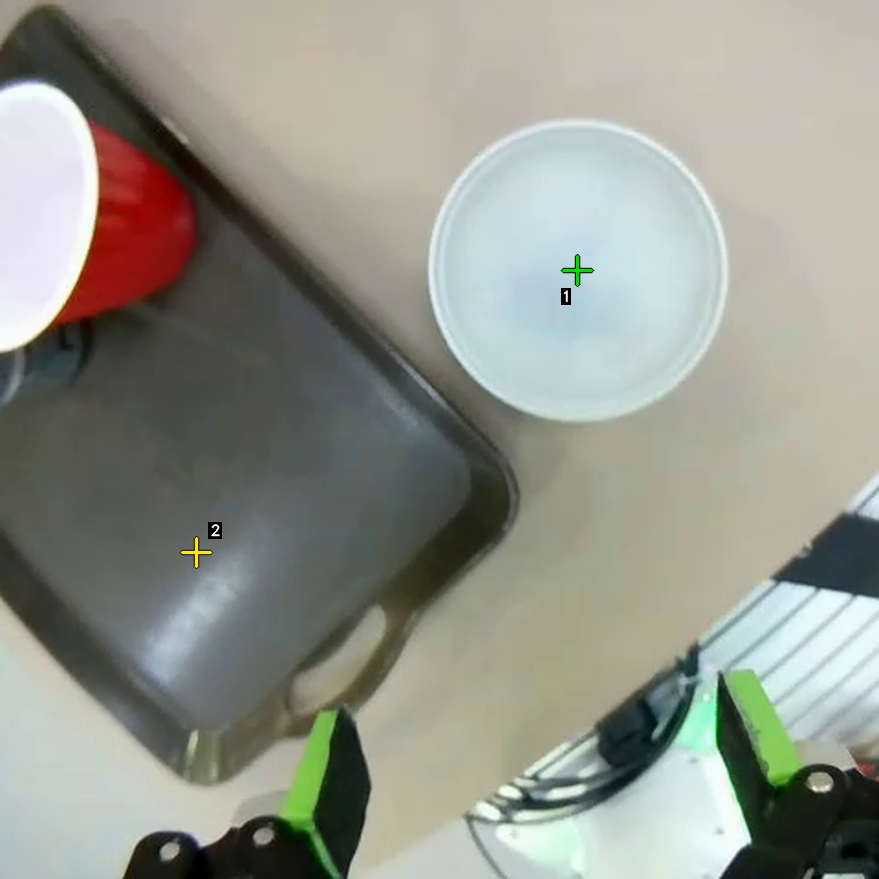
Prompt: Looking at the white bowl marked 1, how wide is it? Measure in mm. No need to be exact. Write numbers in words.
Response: one hundred twenty-one millimetres

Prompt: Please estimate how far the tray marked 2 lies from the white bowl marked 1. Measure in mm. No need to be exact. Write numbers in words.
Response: two hundred thirty-eight millimetres

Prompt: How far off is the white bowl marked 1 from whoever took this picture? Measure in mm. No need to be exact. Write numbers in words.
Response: two hundred seventy-five millimetres

